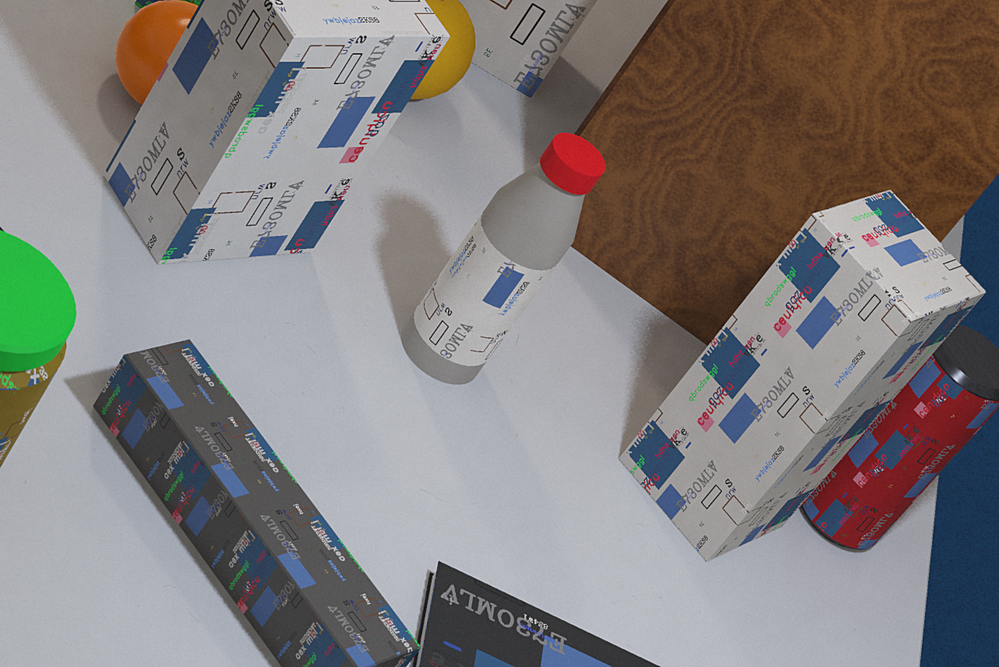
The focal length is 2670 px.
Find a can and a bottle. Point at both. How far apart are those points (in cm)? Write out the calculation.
Can: pixel (908, 442), depth ≈ 140.3 cm
Bottle: pixel (502, 263), depth ≈ 133.1 cm
Gap in the image plane ≈ 23.3 cm
Depth gap = 140.3 - 133.1 = 7.2 cm
Total distance = √(gap in the image plane² + depth gap²) = √(23.3² + 7.2²) = 24.4 cm
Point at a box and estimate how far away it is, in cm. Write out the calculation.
Pixel: (800, 372)
Edges: (669, 517), (923, 225)
Size in the image = √((923 - 669)² + (517 - 225)²) = 387 px
Physical size ≈ 20.2 cm
Distance from the camera = focal length · physical size / size in the image = 2670 · 20.2 / 387 = 139.4 cm
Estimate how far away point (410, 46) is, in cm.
129.9
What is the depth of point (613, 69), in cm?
168.6
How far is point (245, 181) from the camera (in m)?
1.314
